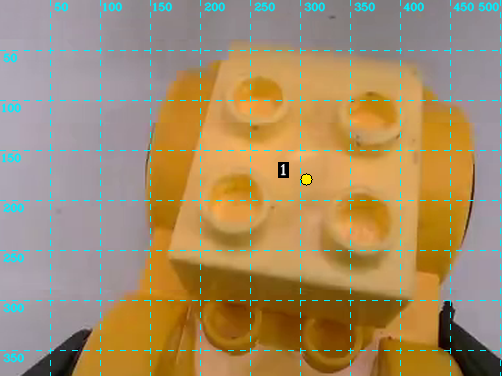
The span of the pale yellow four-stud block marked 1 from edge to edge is 33 millimetres.
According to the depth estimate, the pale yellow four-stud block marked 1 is 74 millimetres from the camera.
